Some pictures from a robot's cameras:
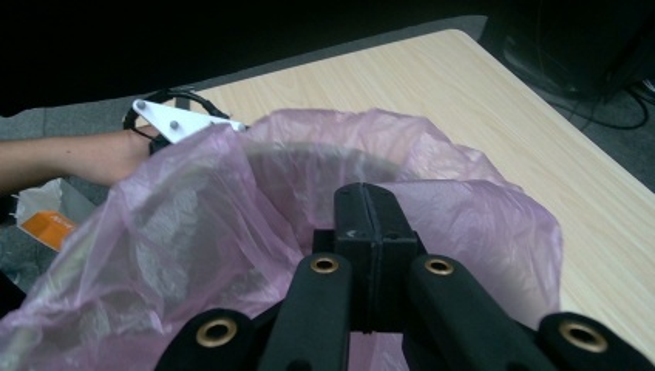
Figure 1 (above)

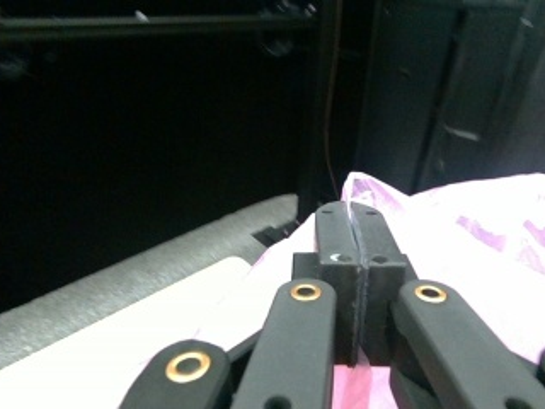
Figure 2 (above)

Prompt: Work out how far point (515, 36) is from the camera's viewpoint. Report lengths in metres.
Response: ~1.120 m

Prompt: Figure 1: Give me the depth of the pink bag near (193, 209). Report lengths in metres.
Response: ~0.178 m

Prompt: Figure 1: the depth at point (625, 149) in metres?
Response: ~1.355 m

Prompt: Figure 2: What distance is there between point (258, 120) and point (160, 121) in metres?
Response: ~0.390 m

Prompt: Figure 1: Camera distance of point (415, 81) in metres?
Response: ~0.536 m

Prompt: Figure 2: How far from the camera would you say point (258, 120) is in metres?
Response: ~1.465 m

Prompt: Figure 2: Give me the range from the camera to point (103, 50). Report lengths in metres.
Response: ~1.013 m

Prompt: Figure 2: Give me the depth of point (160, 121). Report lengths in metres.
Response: ~1.225 m

